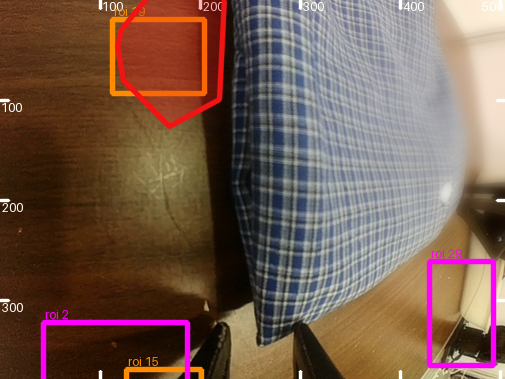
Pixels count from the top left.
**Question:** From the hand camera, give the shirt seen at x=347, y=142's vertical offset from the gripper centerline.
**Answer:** 2.6 inches up

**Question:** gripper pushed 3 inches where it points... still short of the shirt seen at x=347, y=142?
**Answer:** no

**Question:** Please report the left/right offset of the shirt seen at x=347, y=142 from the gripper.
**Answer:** 1.3 inches to the right

